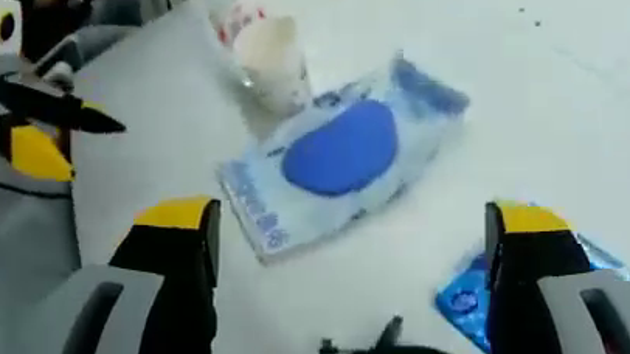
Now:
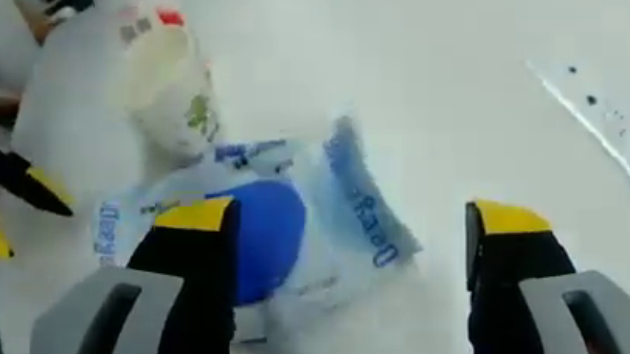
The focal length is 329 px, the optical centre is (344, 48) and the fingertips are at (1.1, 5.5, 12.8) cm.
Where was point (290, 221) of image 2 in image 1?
[385, 124]
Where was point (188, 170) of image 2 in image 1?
[296, 117]
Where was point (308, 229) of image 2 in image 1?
[398, 123]
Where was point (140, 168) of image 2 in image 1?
[248, 133]
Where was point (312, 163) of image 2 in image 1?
[386, 89]
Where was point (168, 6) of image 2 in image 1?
[259, 5]
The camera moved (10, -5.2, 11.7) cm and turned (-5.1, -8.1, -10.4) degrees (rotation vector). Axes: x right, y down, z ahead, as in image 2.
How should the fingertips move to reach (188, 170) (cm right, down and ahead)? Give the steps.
In image 1: (296, 117)
Lens distortion: too large to triangulate
Estimated depth ≈ 20.3 cm
Right of the camera ≈ -11.1 cm
Down from the camera ≈ 8.6 cm
Offset = (right, down, depth) − fingertips = (-11.1, 8.6, 20.3) − (1.1, 5.5, 12.8) = (-12.2, 3.1, 7.5) cm
Between the fingers? no
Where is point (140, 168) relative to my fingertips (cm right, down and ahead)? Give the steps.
In image 1: (248, 133)
Lens distortion: too large to triangulate
Estimated depth ≈ 21.6 cm
Right of the camera ≈ -16.5 cm
Down from the camera ≈ 9.7 cm
Offset = (right, down, depth) − fingertips = (-16.5, 9.7, 21.6) − (1.1, 5.5, 12.8) = (-17.6, 4.2, 8.8) cm
Between the fingers? no
